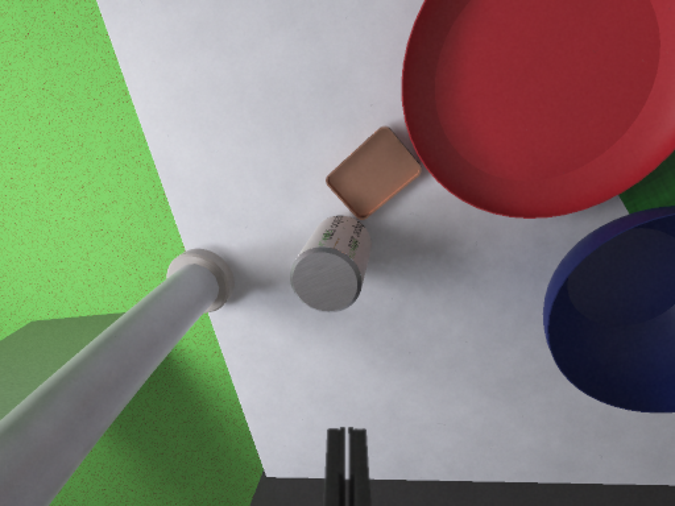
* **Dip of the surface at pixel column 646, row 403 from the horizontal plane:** 84°
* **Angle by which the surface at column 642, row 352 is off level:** 52°
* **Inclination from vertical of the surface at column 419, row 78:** 60°
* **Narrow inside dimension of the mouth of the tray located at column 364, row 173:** 6.3 cm
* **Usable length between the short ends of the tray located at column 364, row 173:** 8.9 cm
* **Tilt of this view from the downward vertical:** 25°
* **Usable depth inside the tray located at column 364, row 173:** 1.0 cm
